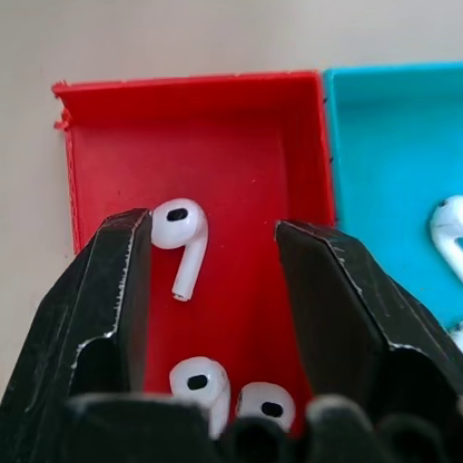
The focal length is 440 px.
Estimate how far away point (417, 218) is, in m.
0.15
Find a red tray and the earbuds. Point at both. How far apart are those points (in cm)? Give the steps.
Red tray: at (245, 156), depth ≈ 14.7 cm
Earbuds: at (179, 240), depth ≈ 13.5 cm
Difference in the image plane ≈ 3.5 cm
Depth difference = 14.7 - 13.5 = 1.2 cm
Total distance = √(difference in the image plane² + depth difference²) = √(3.5² + 1.2²) = 3.7 cm
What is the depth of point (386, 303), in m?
0.07
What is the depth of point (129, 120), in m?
0.14
